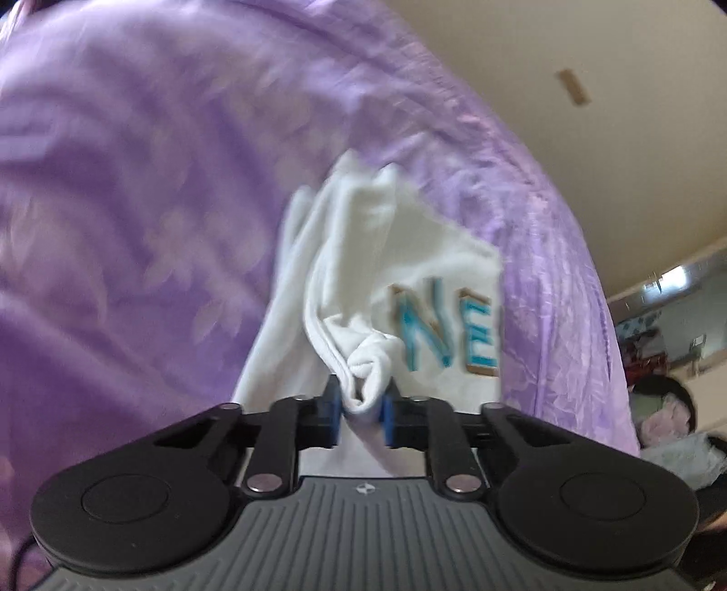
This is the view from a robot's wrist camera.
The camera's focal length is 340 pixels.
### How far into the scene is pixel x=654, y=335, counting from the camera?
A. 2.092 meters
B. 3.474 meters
B

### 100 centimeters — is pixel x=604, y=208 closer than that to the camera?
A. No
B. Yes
A

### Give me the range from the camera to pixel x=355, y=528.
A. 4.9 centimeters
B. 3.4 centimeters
A

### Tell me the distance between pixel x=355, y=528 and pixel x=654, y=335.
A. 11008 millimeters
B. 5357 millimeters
B

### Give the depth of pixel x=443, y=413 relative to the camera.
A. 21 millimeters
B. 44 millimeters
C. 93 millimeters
C

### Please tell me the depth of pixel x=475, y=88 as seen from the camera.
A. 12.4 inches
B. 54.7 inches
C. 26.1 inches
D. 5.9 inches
B

